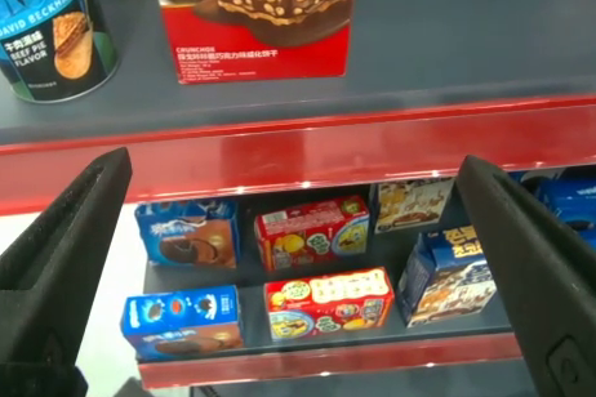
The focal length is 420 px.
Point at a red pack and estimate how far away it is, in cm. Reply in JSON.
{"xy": [314, 232], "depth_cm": 56.3}
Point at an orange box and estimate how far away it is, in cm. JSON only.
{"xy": [336, 302], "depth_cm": 47.5}
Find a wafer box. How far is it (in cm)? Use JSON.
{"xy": [256, 7], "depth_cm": 20.6}
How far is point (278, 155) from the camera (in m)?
0.232
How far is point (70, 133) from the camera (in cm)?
23.2
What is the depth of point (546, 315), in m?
0.085
